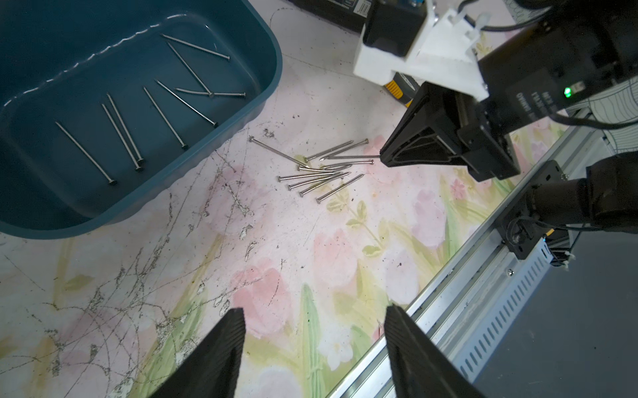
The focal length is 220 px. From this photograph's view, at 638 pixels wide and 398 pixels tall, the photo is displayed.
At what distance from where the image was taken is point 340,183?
0.29 m

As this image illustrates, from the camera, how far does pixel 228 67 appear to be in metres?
0.26

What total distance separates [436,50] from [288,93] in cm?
18.2

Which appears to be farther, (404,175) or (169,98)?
(404,175)

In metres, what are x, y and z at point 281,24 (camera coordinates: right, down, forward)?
(-0.044, -0.210, 0.296)

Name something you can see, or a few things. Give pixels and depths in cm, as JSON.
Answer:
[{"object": "box", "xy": [272, 86], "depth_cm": 20.7}]

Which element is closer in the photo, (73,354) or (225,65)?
(73,354)

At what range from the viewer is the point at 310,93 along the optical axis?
0.29 meters

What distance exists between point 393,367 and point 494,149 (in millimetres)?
149

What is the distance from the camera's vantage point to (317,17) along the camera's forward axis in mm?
315

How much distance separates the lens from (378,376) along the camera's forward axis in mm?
263

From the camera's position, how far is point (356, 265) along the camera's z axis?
0.906 feet

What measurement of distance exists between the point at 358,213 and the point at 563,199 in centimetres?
29.9

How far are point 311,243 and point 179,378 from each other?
205mm

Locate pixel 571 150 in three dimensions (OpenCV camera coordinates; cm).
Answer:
(50.9, -8.1, 44.3)

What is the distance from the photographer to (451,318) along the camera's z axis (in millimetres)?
303

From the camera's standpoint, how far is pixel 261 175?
25.8 centimetres
